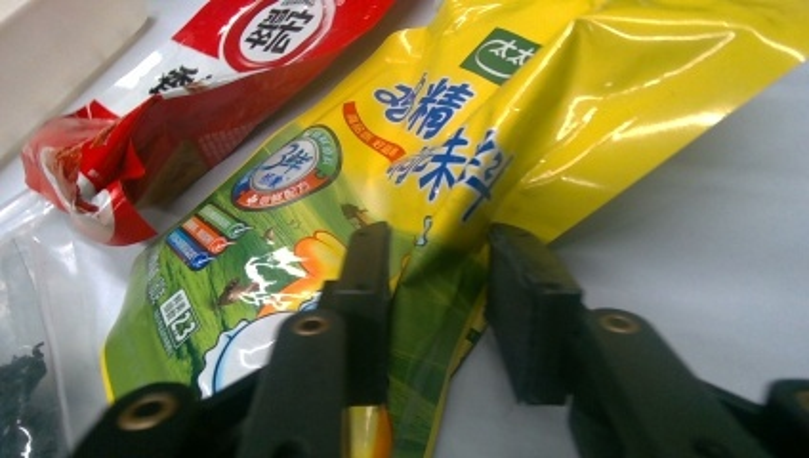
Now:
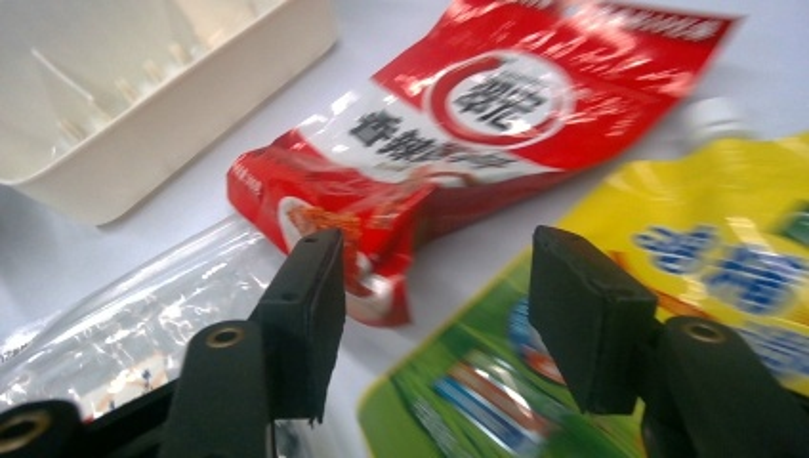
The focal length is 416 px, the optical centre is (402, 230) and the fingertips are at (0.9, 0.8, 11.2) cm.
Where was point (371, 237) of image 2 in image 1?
[89, 156]
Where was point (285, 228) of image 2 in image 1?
[50, 180]
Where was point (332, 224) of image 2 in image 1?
[68, 155]
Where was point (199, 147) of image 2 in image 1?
[9, 144]
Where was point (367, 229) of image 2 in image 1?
[87, 150]
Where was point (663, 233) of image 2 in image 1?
[400, 90]
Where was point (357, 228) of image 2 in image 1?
[80, 151]
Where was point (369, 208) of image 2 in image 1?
[97, 134]
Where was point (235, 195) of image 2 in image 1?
[28, 174]
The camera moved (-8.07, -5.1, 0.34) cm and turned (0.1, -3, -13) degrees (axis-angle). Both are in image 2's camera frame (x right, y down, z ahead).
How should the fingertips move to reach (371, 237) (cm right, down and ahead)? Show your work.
Match in image 1: (89, 156)
Lens distortion: small
Without the rotation = (89, 156) rotated by (-0.1, 3, 13) degrees = (145, 96)
Disparity in x = 145 - 371 = -226 px
Pixels from centre = 145 - 402 = -257 px
Depth = (focal length · move right - pixels from centre · move ahead) / disparity = (416 · (-8.07) - (-257) · 0.34) / (-226) = (-3357.12 - (-87.38)) / (-226) = -3269.74 / (-226) = 14.5 cm
Right of the camera = (x - centre x) · depth / focal length = (371 - 402) · 14.5 / 416 = -1.1 cm
Down from the camera = (y - centre y) · depth / focal length = (237 - 230) · 14.5 / 416 = 0.2 cm
Offset = (right, down, depth) - fingertips = (-1.1, 0.2, 14.5) - (0.9, 0.8, 11.2) = (-2.0, -0.6, 3.3) cm
Is that point where the fingertips would close? no
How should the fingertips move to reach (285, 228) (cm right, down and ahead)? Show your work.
Match in image 1: (50, 180)
Lens distortion: small
Without the rotation = (50, 180) rotated by (-0.1, 3, 13) degrees = (105, 110)
Disparity in x = 105 - 285 = -180 px
Pixels from centre = 105 - 402 = -297 px
Depth = (focal length · move right - pixels from centre · move ahead) / disparity = (416 · (-8.07) - (-297) · 0.34) / (-180) = (-3357.12 - (-100.98)) / (-180) = -3256.14 / (-180) = 18.1 cm
Right of the camera = (x - centre x) · depth / focal length = (285 - 402) · 18.1 / 416 = -5.1 cm
Down from the camera = (y - centre y) · depth / focal length = (228 - 230) · 18.1 / 416 = -0.1 cm
Offset = (right, down, depth) - fingertips = (-5.1, -0.1, 18.1) - (0.9, 0.8, 11.2) = (-6.0, -0.9, 6.9) cm
Is that point where the fingertips would close? no
